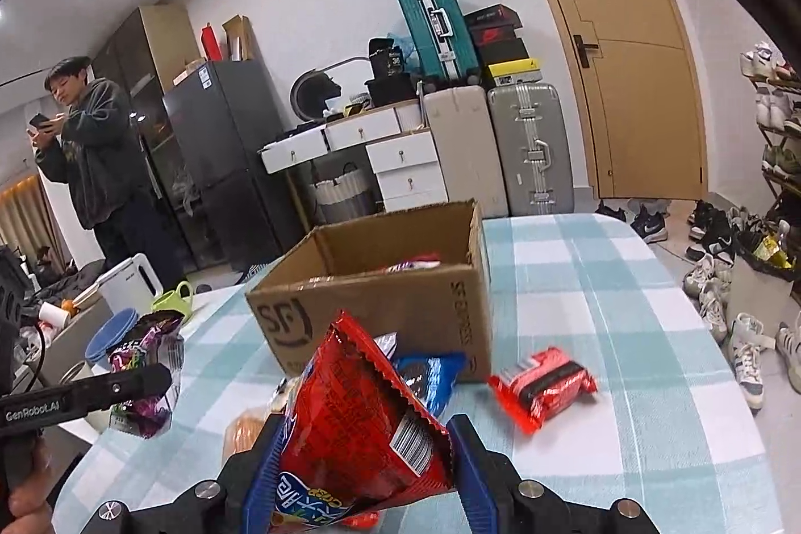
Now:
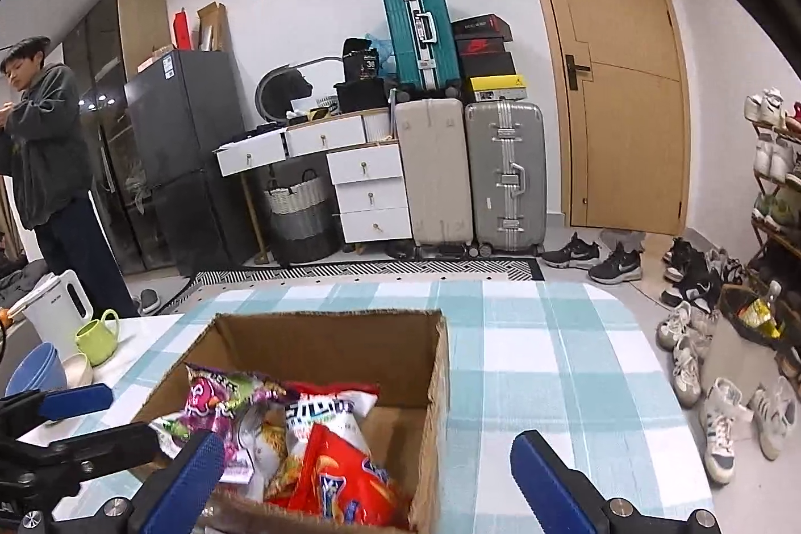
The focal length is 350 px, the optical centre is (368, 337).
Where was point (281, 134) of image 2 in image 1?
[321, 130]
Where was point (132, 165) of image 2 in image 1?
[177, 171]
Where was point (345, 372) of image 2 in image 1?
[413, 256]
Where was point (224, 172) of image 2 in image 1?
[269, 170]
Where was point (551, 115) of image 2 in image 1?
[567, 93]
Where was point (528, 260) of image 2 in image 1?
hidden
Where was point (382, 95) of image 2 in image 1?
[410, 88]
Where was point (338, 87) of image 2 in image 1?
[368, 83]
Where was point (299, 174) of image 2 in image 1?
[340, 167]
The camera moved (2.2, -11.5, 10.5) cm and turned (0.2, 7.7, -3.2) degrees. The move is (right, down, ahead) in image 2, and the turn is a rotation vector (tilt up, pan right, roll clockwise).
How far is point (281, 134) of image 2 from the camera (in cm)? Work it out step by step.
Match in image 1: (321, 130)
Lens distortion: too large to triangulate
Estimated depth ≈ 144.1 cm
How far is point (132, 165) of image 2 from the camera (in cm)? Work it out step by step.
Match in image 1: (177, 171)
Lens distortion: too large to triangulate
Estimated depth ≈ 176.4 cm
